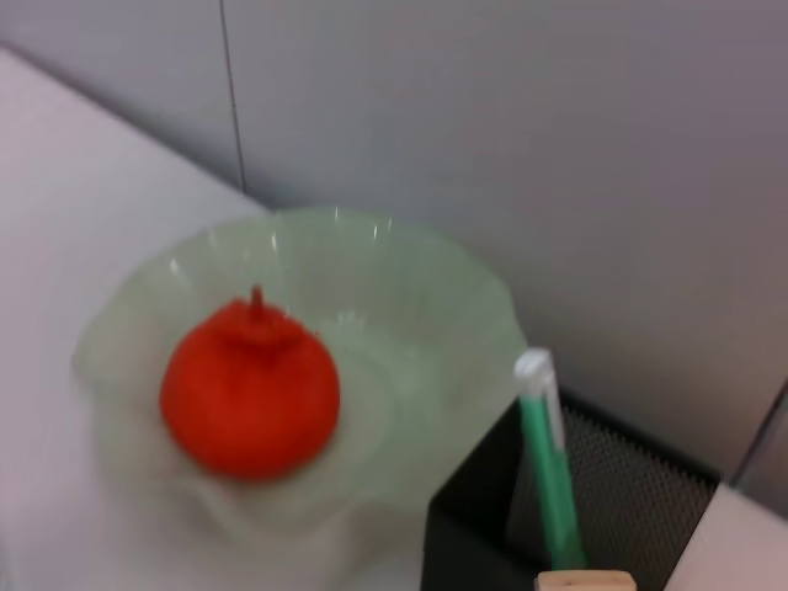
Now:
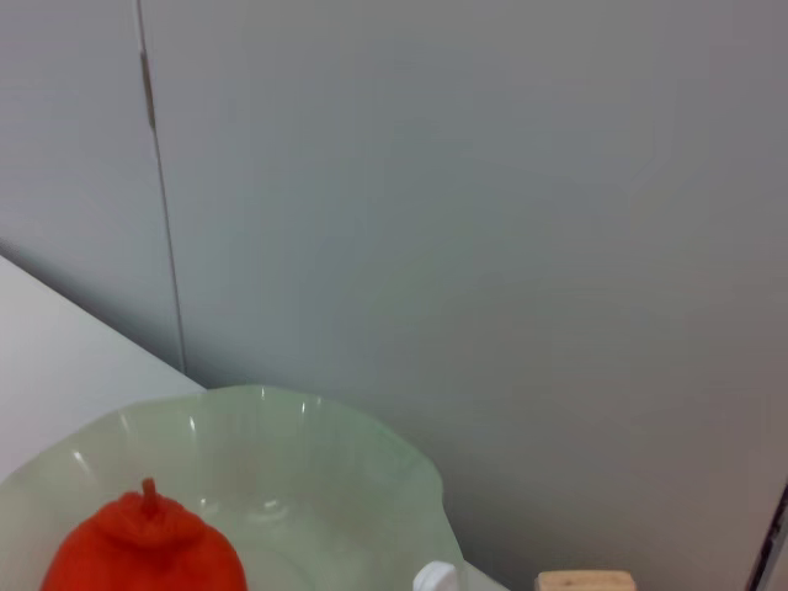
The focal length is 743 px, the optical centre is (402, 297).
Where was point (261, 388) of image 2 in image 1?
[335, 210]
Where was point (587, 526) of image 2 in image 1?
[640, 336]
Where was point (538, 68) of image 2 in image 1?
out of view
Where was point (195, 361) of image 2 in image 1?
[256, 184]
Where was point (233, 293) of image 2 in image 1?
[297, 117]
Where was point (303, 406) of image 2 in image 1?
[375, 227]
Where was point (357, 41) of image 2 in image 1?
out of view
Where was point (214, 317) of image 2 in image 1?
[277, 140]
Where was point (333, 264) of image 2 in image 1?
[403, 87]
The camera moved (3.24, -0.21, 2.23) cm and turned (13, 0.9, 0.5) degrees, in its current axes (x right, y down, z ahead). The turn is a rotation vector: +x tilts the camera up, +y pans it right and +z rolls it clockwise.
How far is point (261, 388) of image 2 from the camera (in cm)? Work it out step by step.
Match in image 1: (335, 210)
Lens distortion: small
Without the rotation = (335, 210) rotated by (-13, -0.9, -0.5) degrees = (323, 380)
Disparity in x = 323 - 261 = 62 px
Pixels from centre = 323 - 402 = -79 px
Depth = (focal length * move right - pixels from centre * move ahead) / disparity = (743 * 3.24 - (-79) * 2.23) / 62 = (2407.32 - (-176.17)) / 62 = 2583.49 / 62 = 41.7 cm
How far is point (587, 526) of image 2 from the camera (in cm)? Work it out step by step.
Match in image 1: (640, 336)
Lens distortion: small
Without the rotation = (640, 336) rotated by (-13, -0.9, -0.5) degrees = (637, 507)
Disparity in x = 637 - 587 = 50 px
Pixels from centre = 637 - 402 = 235 px
Depth = (focal length * move right - pixels from centre * move ahead) / disparity = (743 * 3.24 - 235 * 2.23) / 50 = (2407.32 - 524.05) / 50 = 1883.27 / 50 = 37.7 cm
